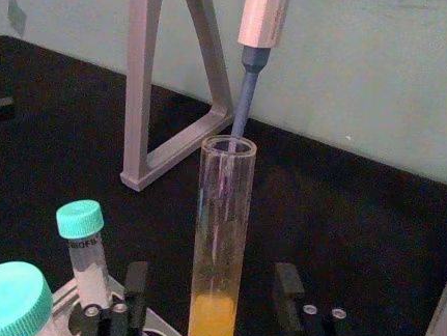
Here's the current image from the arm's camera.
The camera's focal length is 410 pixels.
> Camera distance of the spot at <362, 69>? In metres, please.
0.387 m
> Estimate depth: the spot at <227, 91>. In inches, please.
17.9 in
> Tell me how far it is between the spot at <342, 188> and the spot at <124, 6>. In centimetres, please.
37.0 cm
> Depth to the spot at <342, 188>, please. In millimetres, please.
392 mm
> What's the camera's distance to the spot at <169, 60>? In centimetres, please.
53.4 cm
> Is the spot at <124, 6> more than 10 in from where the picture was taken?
yes
